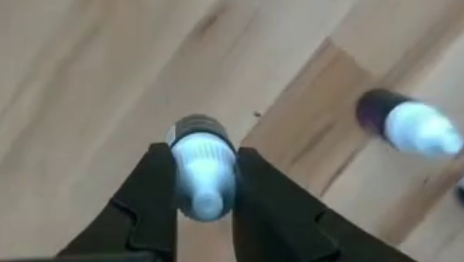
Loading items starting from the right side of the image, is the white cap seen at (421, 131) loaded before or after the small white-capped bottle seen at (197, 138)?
before
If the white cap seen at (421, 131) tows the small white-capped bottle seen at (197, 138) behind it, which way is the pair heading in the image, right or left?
right
